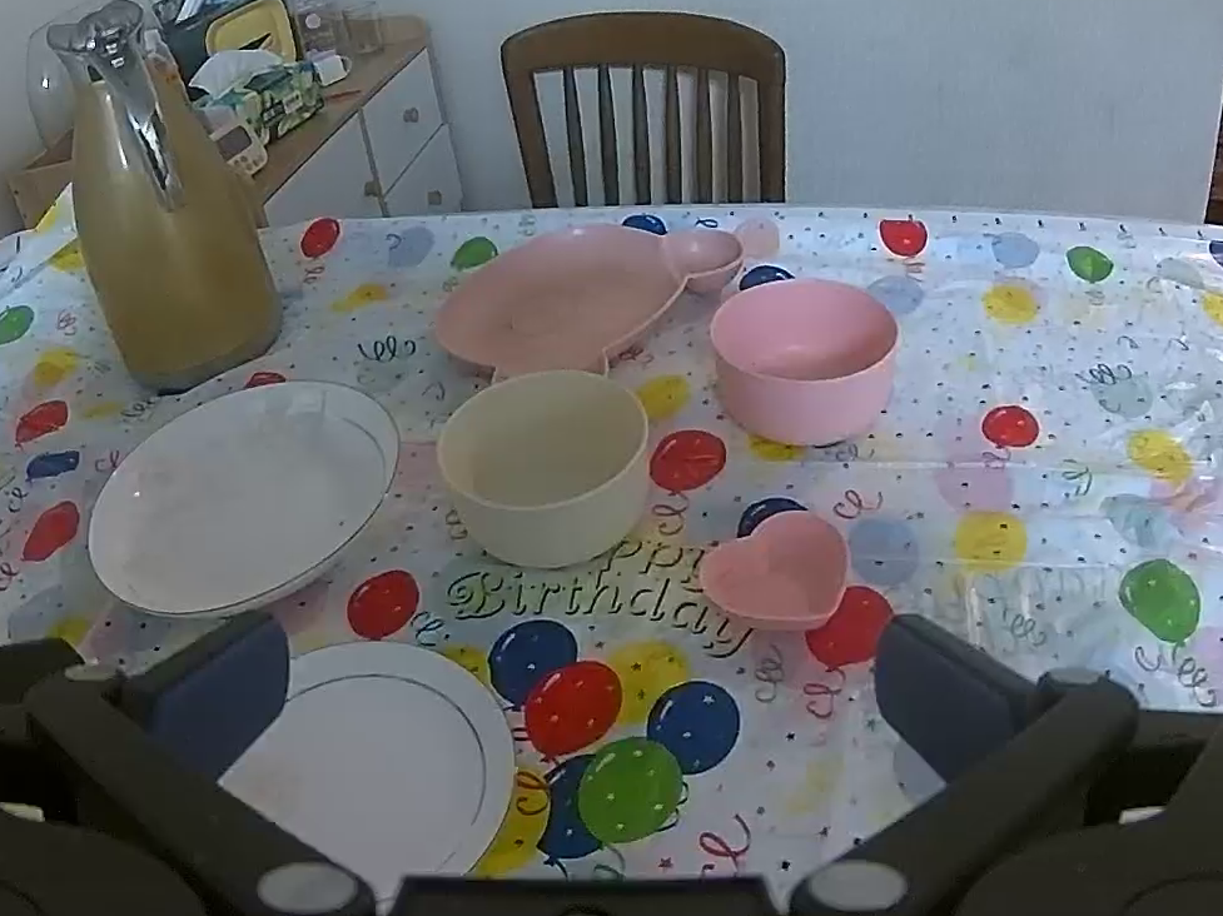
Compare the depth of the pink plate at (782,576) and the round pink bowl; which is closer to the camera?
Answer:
Looks like the pink plate.
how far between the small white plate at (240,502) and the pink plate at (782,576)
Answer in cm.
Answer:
~33.7 centimetres
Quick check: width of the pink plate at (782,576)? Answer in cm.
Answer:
Around 7.4 centimetres, I'd say.
